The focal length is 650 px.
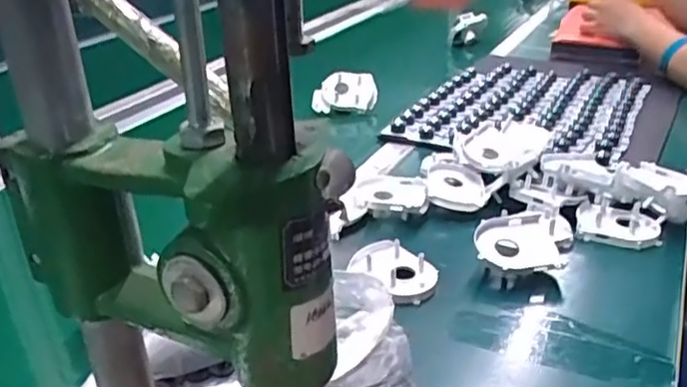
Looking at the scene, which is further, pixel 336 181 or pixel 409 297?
pixel 409 297

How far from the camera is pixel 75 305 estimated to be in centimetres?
30.0

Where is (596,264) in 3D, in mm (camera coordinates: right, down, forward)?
(244, 69, 623)

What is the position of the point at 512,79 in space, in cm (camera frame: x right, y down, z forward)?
(27.4, -18.5, 104.9)

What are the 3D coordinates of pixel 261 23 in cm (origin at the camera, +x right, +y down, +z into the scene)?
(-2.7, -5.5, 20.9)

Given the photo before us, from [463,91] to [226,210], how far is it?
0.87 meters

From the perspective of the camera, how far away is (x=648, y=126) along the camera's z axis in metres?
0.91

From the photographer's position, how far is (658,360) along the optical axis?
0.51 meters

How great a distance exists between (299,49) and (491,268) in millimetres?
412

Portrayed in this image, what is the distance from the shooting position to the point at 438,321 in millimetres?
557

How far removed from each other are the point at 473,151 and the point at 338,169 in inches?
17.70

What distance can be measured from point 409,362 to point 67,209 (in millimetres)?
296

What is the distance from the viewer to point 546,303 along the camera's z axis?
0.59 m

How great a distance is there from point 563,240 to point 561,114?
0.34 metres

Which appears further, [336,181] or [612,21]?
[612,21]

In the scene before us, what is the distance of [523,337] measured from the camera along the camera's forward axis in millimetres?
542

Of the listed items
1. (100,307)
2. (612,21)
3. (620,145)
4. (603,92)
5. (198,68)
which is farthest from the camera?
(612,21)

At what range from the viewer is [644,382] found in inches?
19.19

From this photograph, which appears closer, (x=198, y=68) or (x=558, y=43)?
(x=198, y=68)

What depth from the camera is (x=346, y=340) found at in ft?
1.67

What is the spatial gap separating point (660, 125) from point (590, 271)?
410mm

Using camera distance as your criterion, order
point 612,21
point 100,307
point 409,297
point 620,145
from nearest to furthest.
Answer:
point 100,307 → point 409,297 → point 620,145 → point 612,21

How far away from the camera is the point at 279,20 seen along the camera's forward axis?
212mm
